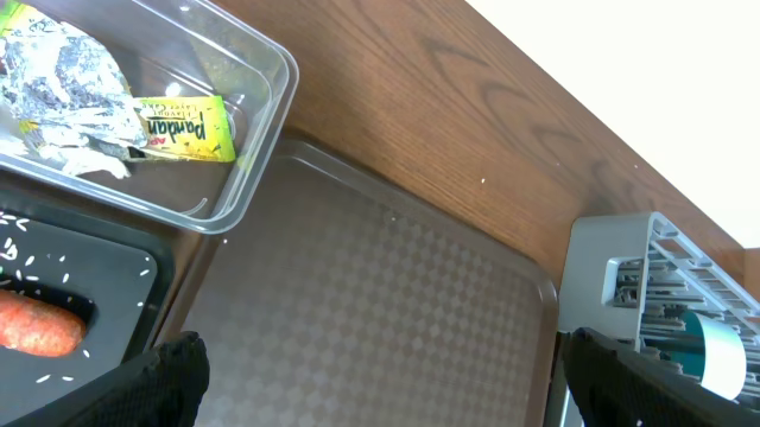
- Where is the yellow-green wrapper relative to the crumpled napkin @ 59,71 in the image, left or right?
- right
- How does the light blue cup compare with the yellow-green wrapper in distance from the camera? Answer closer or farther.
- farther
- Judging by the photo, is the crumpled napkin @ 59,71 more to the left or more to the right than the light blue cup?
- left
